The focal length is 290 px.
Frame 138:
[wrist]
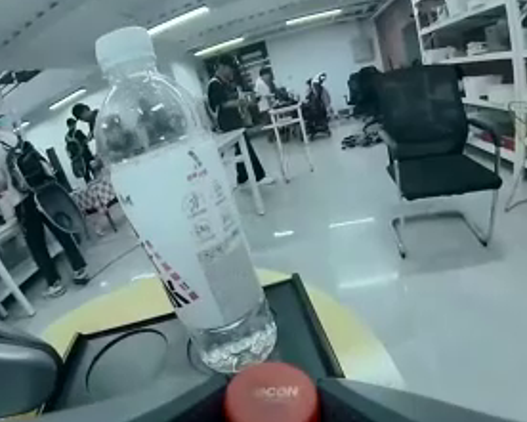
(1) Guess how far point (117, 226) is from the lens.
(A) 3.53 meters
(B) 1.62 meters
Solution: (A) 3.53 meters
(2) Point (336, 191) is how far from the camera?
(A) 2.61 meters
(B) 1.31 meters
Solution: (A) 2.61 meters
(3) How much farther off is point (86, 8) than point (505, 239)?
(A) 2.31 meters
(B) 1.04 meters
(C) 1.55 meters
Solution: (C) 1.55 meters
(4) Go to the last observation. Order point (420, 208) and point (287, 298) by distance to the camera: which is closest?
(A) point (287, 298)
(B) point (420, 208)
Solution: (A) point (287, 298)
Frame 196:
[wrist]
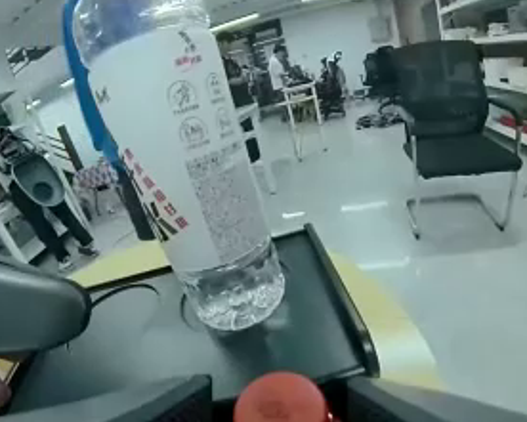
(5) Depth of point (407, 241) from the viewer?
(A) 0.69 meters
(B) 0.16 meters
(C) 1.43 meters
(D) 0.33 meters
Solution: (C) 1.43 meters
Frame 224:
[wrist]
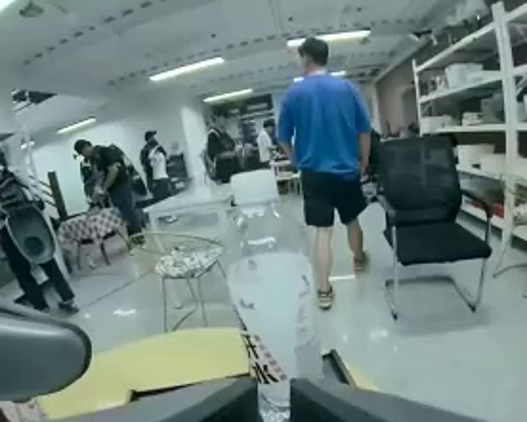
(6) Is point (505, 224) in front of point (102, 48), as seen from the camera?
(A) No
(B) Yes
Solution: (B) Yes
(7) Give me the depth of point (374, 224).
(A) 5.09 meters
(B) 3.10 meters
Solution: (B) 3.10 meters
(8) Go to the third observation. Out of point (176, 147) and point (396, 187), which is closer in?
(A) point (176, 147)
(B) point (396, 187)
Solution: (B) point (396, 187)
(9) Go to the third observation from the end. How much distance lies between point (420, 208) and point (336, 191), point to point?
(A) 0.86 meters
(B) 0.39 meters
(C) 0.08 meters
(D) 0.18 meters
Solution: (A) 0.86 meters
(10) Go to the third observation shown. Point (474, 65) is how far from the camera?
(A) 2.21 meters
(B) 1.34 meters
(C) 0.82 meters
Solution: (A) 2.21 meters
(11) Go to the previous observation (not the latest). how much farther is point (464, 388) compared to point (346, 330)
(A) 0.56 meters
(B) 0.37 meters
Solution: (A) 0.56 meters
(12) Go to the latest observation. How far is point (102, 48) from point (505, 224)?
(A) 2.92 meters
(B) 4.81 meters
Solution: (B) 4.81 meters
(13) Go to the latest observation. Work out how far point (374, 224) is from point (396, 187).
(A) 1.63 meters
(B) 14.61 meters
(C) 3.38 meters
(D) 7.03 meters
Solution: (A) 1.63 meters
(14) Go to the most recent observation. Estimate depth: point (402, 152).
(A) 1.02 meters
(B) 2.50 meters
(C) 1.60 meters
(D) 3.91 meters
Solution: (C) 1.60 meters
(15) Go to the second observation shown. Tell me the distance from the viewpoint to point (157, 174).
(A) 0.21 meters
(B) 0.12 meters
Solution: (B) 0.12 meters
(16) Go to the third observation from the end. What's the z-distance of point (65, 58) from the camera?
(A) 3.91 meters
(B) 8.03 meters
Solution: (A) 3.91 meters
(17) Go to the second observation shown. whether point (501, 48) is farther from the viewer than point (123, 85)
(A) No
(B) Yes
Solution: (B) Yes
